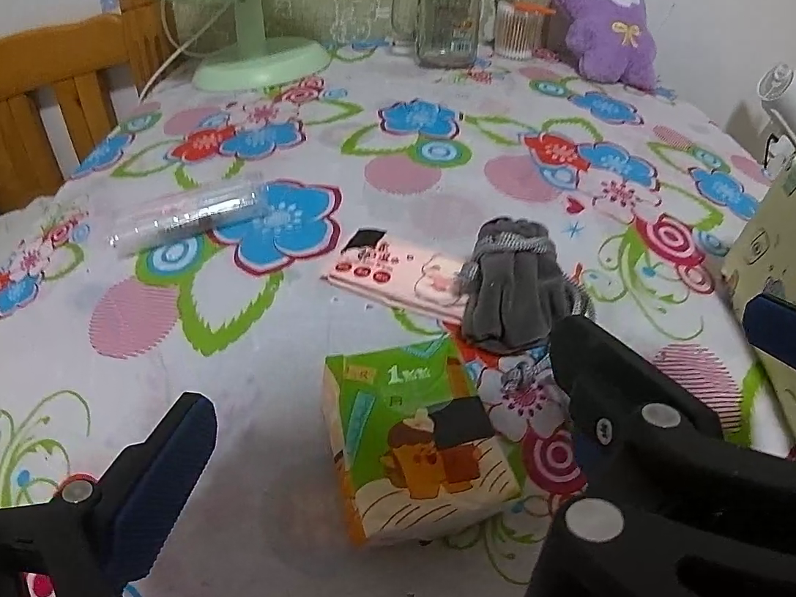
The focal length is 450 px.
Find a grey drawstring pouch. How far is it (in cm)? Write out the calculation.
Pixel: (515, 286)
Endpoints: (478, 238), (541, 342)
Apparent size = √((541 − 478)² + (342 − 238)²) = 122 px
True size ≈ 5.4 cm
Depth = focal length × true size ÷ apparent size = 450 × 5.4 ÷ 122 = 19.9 cm
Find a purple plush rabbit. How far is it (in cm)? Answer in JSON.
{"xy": [608, 34], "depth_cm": 46.8}
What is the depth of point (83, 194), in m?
0.306
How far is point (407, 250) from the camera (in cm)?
23.7
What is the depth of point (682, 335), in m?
0.204
